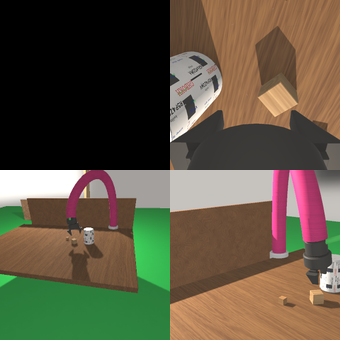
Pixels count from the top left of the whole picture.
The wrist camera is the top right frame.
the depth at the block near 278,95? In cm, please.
The depth is 16.7 cm.
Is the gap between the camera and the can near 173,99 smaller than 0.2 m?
Yep.
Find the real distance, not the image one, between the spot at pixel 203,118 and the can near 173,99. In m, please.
My estimate is 0.129 m.
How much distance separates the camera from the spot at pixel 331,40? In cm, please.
It's 16.6 cm away.
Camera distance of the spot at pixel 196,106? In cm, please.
I'd estimate 14.6 cm.
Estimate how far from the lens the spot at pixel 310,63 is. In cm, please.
Depth: 18.0 cm.
